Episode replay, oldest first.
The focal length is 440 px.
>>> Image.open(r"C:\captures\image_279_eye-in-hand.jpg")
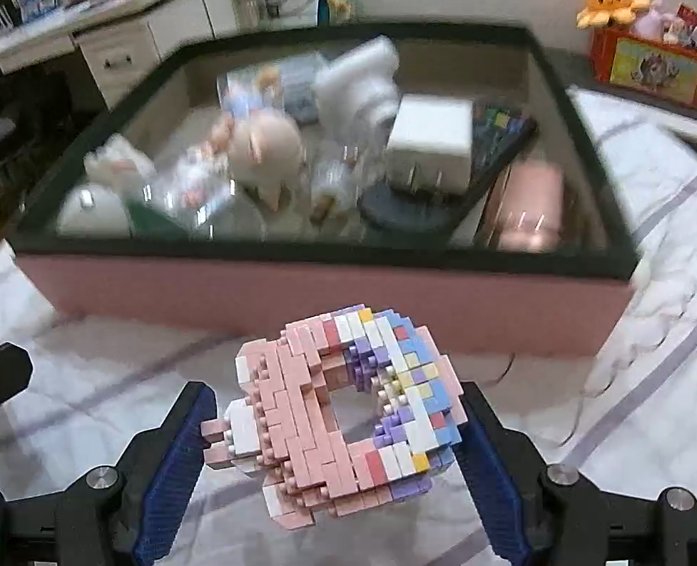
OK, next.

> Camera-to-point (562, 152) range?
Close to 20.6 centimeters.
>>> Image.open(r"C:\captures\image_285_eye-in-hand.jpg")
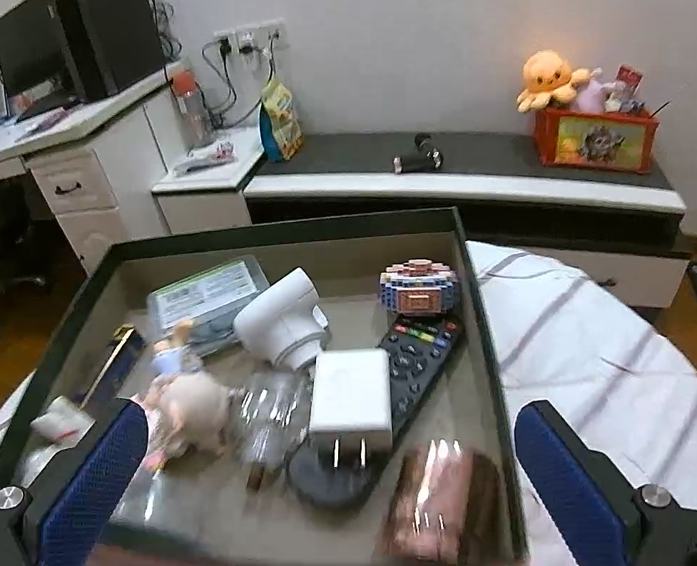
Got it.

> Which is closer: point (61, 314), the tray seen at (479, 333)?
The tray seen at (479, 333).
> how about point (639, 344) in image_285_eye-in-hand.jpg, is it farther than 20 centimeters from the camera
Yes.
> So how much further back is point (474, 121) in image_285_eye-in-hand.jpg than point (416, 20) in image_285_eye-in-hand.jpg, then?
by 16.2 centimeters
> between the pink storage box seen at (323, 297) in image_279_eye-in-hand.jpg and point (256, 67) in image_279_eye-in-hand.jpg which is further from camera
Point (256, 67) in image_279_eye-in-hand.jpg is more distant.
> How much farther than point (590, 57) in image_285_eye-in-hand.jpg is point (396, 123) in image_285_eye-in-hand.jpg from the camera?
Depth difference is 29.2 centimeters.
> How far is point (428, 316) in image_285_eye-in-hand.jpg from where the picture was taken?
I'd say 28.6 centimeters.
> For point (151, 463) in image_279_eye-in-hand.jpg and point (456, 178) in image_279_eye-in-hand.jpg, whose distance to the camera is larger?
Point (456, 178) in image_279_eye-in-hand.jpg is farther.
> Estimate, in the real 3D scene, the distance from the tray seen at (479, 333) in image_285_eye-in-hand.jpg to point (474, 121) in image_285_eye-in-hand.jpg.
Around 116.7 centimeters.
